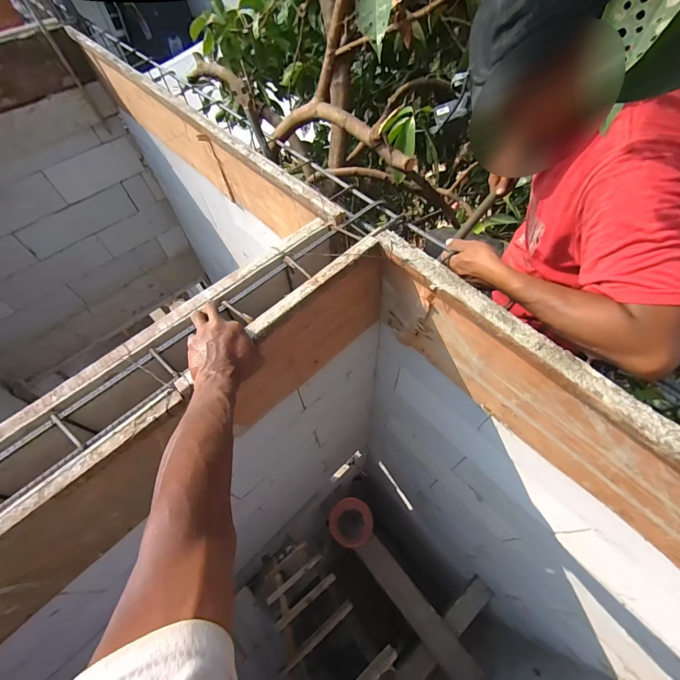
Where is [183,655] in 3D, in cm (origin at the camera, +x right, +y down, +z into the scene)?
(-8.6, 17.2, 18.7)

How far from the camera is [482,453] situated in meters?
1.000

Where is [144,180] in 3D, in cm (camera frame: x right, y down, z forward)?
(-120.0, -97.9, 210.0)

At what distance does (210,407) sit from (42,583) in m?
0.547

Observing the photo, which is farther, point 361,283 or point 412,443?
point 412,443

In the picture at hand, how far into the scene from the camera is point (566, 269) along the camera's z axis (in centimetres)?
65.2

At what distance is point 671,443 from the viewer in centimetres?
45.5

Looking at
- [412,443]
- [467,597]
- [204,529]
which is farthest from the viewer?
[467,597]

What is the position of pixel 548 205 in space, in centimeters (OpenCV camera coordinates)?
(39.1, -25.1, 64.2)

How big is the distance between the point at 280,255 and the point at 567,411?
0.593 meters

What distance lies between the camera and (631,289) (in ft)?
1.556

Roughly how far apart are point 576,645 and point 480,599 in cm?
72.5

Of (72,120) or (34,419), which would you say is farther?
(72,120)

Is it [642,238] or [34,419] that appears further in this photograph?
[34,419]

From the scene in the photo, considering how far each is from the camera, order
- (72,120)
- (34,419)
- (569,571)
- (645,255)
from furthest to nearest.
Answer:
(72,120)
(569,571)
(34,419)
(645,255)

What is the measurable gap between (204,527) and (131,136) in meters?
2.348

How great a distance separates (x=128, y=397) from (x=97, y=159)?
1.911 m

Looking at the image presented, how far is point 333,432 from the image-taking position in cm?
133.9

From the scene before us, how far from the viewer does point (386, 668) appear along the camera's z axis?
4.609 ft

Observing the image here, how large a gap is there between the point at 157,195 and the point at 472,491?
2.413 m

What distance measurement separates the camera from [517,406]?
0.693 meters

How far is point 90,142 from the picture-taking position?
1.815m

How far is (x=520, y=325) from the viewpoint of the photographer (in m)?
0.550
